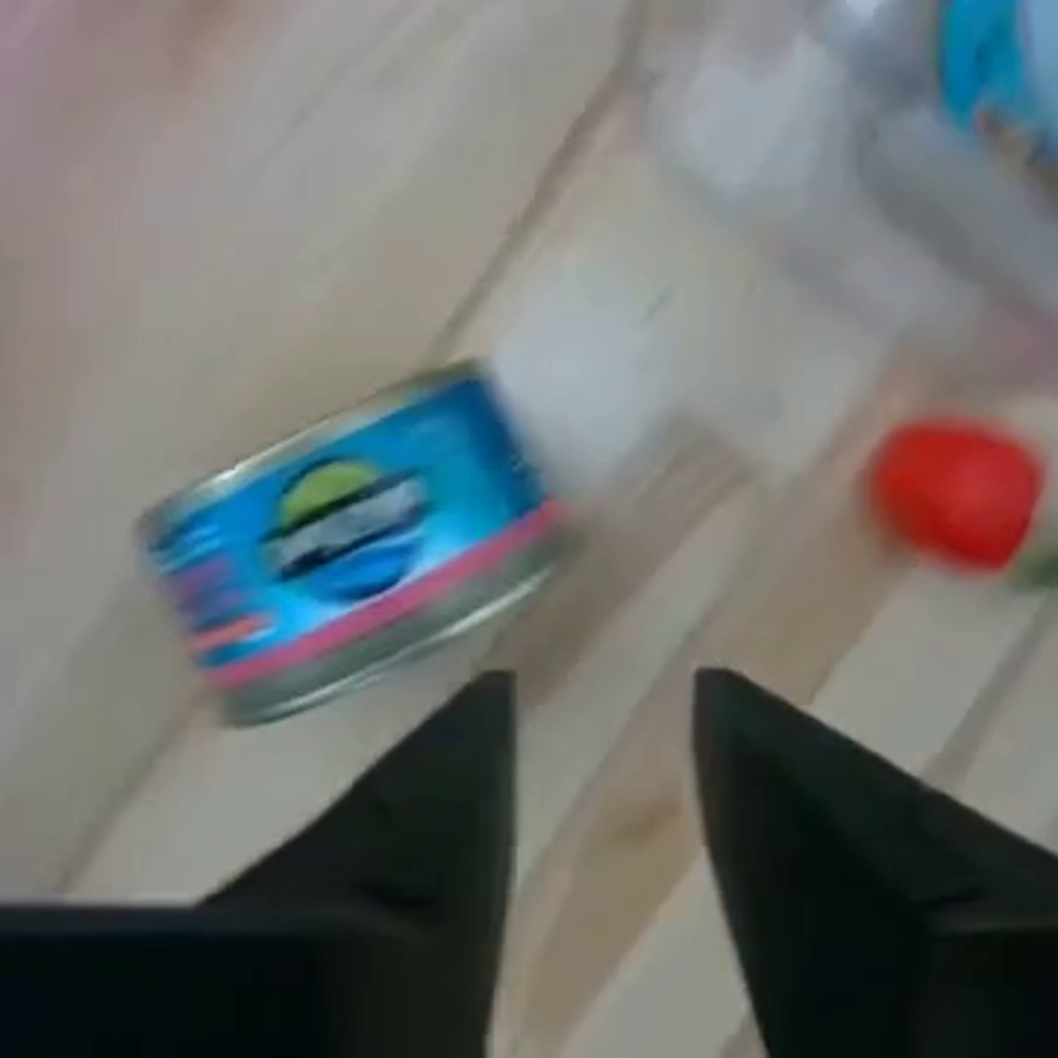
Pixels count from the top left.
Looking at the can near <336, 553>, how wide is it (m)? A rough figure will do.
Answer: 0.04
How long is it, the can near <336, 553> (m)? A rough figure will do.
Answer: 0.07
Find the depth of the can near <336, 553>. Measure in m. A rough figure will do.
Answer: 0.16
